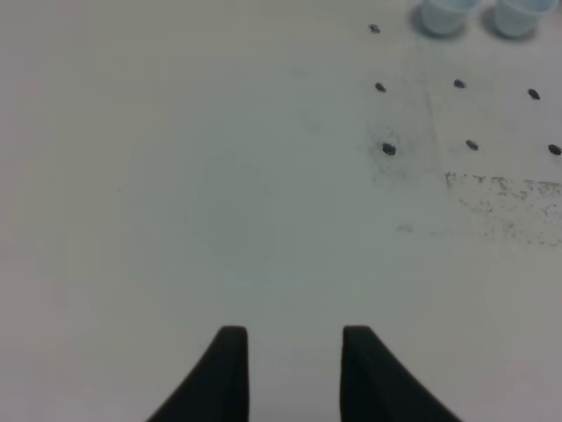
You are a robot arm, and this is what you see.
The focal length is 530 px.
Which is the more faraway one, point (205, 251) or point (456, 182)? point (456, 182)
Which is the more faraway one, point (451, 272) or the teacups located at (443, 13)? teacups located at (443, 13)
Which is the more faraway one, point (169, 317) or point (249, 133)? point (249, 133)
Can you tell if point (85, 115) is more than 28 in away from the camera? (yes/no) No
distance camera point (199, 255)
Give it in inches. Leave out the unit. 15.1
Roughly how far is point (169, 317) from the teacups located at (443, 13) in the actual scene? Give it in inches. Leave out the unit. 14.6
